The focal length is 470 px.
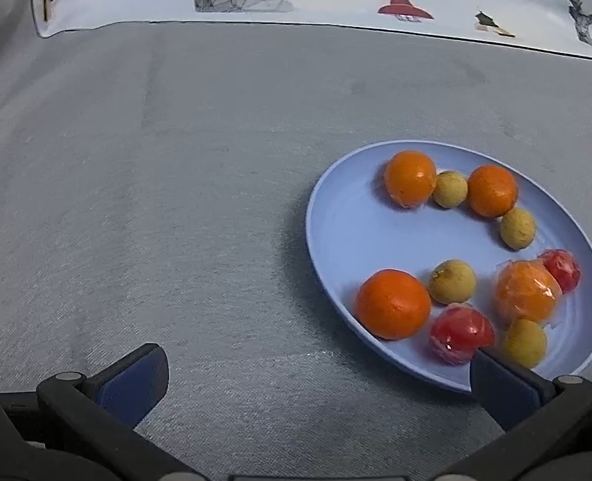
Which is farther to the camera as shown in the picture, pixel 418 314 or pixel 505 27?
pixel 505 27

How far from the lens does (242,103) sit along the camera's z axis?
37.8 centimetres

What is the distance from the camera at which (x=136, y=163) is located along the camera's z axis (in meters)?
0.312

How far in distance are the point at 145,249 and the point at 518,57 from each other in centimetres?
52.8

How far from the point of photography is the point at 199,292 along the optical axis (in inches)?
9.80

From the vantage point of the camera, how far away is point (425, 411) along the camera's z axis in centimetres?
21.4

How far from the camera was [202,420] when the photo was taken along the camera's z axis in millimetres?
201

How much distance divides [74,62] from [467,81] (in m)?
0.408

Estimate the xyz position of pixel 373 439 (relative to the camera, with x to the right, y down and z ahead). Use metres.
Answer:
(0.035, 0.093, 0.203)

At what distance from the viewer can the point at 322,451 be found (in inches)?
7.75

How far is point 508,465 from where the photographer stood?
62 mm

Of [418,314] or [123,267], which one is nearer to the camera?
[418,314]

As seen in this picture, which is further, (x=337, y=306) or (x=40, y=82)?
(x=40, y=82)

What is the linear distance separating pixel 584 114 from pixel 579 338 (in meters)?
0.352

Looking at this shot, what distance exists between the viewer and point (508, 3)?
0.613m

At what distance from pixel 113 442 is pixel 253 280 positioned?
0.189 m

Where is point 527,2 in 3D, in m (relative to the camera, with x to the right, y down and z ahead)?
(0.370, -0.387, 0.616)

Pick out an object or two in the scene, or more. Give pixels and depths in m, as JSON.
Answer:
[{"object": "grey cloth", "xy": [117, 194], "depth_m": 0.290}, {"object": "light blue plate", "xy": [349, 232], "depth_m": 0.289}]
